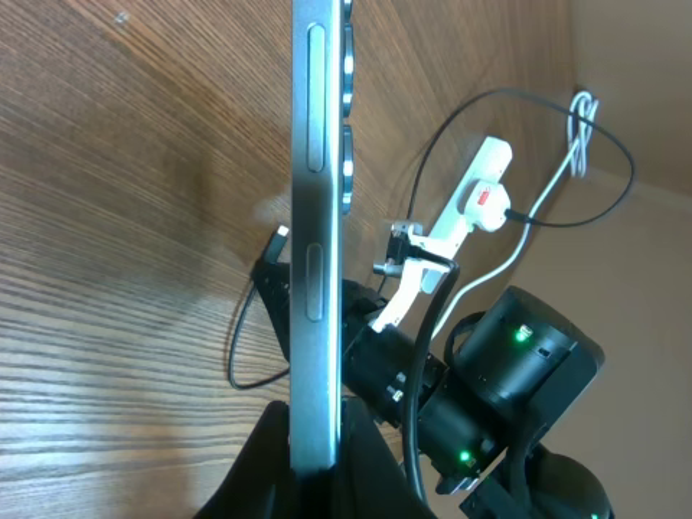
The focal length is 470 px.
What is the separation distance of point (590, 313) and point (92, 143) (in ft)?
2.802

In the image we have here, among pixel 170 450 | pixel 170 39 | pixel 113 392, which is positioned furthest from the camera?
pixel 170 450

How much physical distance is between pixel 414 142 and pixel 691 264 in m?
0.633

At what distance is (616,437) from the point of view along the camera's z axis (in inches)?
30.91

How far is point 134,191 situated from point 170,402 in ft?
0.599

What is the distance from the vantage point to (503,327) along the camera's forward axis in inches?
11.06

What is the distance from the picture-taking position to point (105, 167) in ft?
0.799

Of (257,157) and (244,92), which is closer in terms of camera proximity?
(244,92)

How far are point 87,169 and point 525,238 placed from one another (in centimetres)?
78.6

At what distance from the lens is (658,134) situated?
735 mm

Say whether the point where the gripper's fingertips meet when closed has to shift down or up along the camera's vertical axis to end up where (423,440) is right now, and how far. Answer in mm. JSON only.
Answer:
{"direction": "down", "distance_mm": 81}

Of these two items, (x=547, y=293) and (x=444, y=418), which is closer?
(x=444, y=418)

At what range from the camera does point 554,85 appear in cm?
67.0

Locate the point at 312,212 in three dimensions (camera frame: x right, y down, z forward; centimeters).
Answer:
(-0.5, -0.7, 7.4)

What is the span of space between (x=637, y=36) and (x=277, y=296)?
1.850 feet

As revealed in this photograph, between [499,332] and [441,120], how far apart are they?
272 mm

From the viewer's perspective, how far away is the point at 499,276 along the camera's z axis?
86.4 centimetres

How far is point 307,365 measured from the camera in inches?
2.96

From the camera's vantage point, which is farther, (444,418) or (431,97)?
(431,97)

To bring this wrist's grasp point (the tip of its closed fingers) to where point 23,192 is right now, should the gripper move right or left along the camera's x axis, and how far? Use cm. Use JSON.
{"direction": "left", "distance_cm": 15.1}

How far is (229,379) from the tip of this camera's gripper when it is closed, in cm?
32.9

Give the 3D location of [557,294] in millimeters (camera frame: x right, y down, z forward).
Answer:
(388, 65, 885)

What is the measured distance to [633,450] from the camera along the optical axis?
2.531 feet

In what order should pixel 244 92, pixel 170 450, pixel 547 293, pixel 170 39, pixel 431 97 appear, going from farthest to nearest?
pixel 547 293, pixel 431 97, pixel 170 450, pixel 244 92, pixel 170 39

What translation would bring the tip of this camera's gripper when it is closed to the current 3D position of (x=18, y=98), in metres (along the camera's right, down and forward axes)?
(-0.141, -0.107, 0.106)

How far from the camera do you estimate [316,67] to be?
2.83 inches

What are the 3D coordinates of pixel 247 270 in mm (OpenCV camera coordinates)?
(-77, 8, 361)
